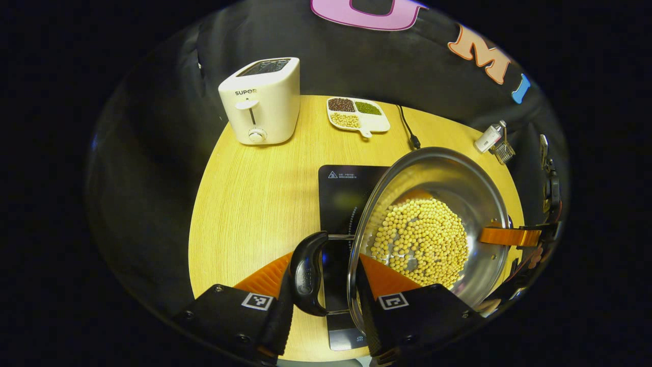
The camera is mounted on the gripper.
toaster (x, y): 262,102
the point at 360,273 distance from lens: 10.5 cm
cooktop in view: yes
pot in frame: yes
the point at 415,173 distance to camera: 18.9 cm
